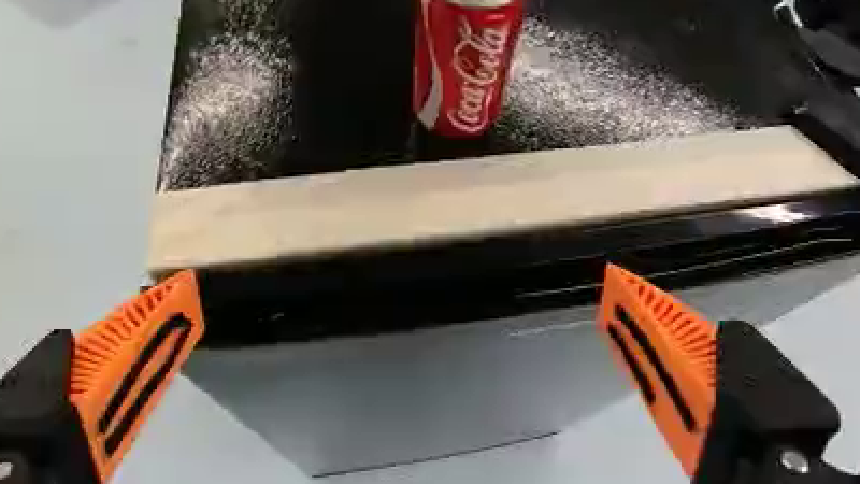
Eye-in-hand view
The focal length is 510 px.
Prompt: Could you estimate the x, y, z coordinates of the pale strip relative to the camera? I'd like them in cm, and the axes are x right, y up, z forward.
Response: [-0.9, -2.2, 29.3]

